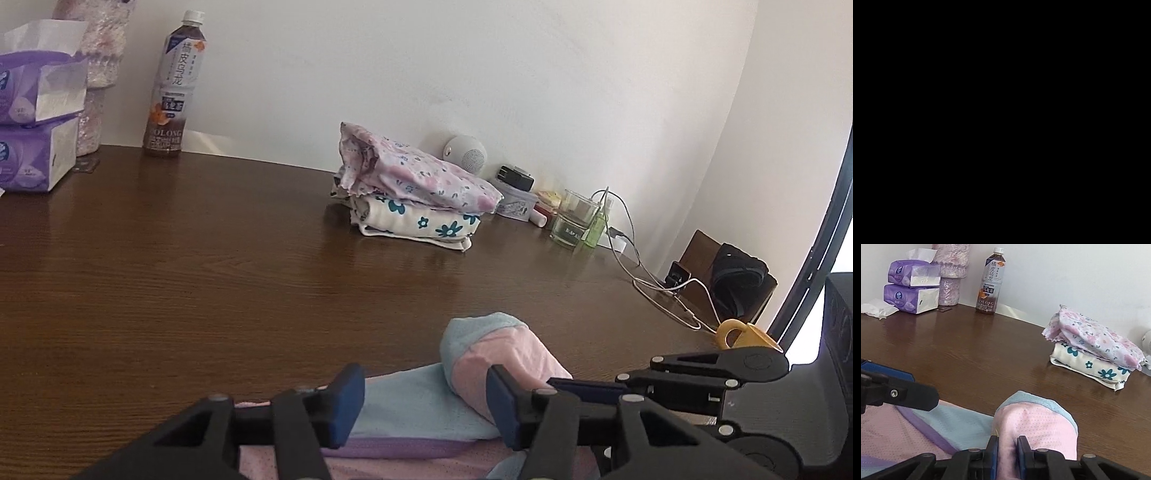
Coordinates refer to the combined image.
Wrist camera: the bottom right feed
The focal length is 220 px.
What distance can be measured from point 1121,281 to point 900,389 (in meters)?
0.658

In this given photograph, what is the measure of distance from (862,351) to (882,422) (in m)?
0.192

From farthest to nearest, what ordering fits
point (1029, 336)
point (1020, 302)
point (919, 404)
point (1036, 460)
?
point (1020, 302)
point (1029, 336)
point (919, 404)
point (1036, 460)

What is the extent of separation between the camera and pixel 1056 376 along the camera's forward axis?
389mm

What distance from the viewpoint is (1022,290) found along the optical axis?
2.200ft

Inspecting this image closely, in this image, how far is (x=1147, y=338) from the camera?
54.0 cm

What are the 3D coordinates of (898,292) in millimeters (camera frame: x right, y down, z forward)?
(-290, -198, 518)

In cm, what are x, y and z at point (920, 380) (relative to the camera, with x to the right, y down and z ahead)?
(-12.2, 2.4, 29.0)

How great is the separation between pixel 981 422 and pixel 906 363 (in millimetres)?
172

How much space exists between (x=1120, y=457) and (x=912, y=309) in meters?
0.559

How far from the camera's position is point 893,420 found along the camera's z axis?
208 mm

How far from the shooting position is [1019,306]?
2.272 feet

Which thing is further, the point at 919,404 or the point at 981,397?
the point at 981,397

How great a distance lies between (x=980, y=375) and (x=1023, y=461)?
0.818 ft

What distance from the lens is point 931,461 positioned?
7.6cm

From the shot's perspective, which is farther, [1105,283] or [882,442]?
[1105,283]

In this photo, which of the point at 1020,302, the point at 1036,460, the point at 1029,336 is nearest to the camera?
the point at 1036,460

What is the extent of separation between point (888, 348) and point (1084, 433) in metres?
0.353

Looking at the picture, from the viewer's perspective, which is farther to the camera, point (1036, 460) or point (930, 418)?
point (930, 418)

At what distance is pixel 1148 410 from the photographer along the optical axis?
1.175 ft

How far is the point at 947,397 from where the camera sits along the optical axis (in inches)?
10.67

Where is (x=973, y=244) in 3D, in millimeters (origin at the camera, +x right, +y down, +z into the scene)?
(-111, -404, 654)

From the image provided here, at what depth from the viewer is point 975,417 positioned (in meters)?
0.241
